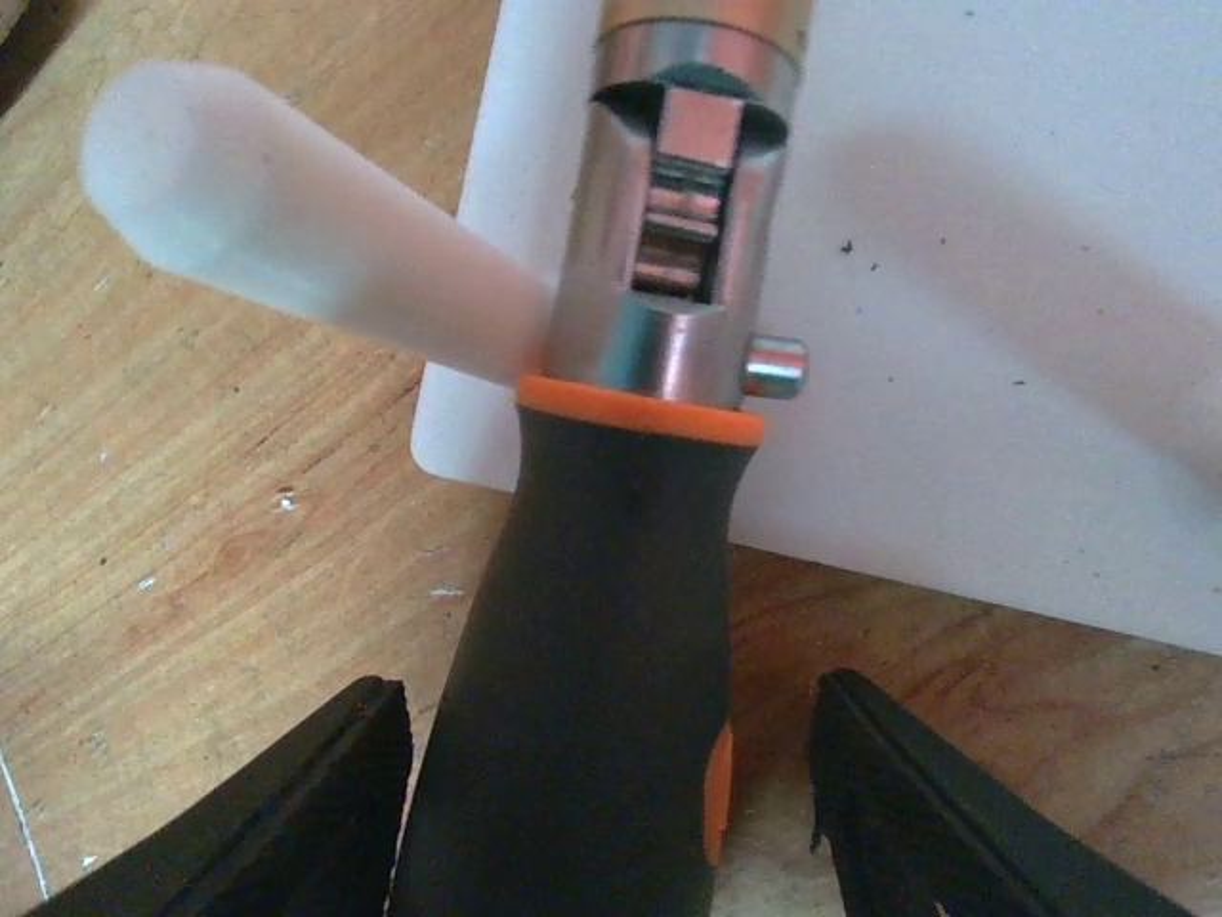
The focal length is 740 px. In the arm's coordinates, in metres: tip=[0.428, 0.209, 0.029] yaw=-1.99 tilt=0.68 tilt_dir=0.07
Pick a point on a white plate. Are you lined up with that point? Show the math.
White plate: pixel (993, 344)
Where the gripper would land, going straight down: (611, 710)
Gap right in the image ≈ 0.047 m
Gap up in the image ≈ 0.043 m
Image right, in the arm's axes = (cos(yaw), sin(yaw)) = (cos(-1.99), sin(-1.99)) = (-0.407, -0.913)
Image up, in the arm's axes = (-sin(yaw), cos(yaw)) = (0.913, -0.407)
Move = gap right × image right + gap up × image up = 0.047 × (-0.407, -0.913) + 0.043 × (0.913, -0.407) = (0.020, -0.060) m
Target = tip + move = (0.428, 0.209) + (0.020, -0.060) = (0.448, 0.149) m
Length of the move = √(0.020² + (-0.060)²) = 0.063 m
Lined up (within 0.02 m)? 0.063 ≥ 0.02, so no
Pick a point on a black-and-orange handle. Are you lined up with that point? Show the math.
Black-and-orange handle: pixel (592, 631)
Where the gripper would land, going straight down: (611, 710)
Gap right in the image ≈ 0.009 m (measured in the arm's xy plane; from this camera angle, the point appears left of the landing spot)
Gap up in the image ≈ 0.013 m
Image right, in the arm's axes = (cos(yaw), sin(yaw)) = (cos(-1.99), sin(-1.99)) = (-0.407, -0.913)
Image up, in the arm's axes = (-sin(yaw), cos(yaw)) = (0.913, -0.407)
Move = gap right × image right + gap up × image up = 0.009 × (-0.407, -0.913) + 0.013 × (0.913, -0.407) = (0.008, -0.014) m
Target = tip + move = (0.428, 0.209) + (0.008, -0.014) = (0.436, 0.195) m
Length of the move = √(0.008² + (-0.014)²) = 0.016 m
Lined up (within 0.02 m)? 0.016 < 0.02, so yes
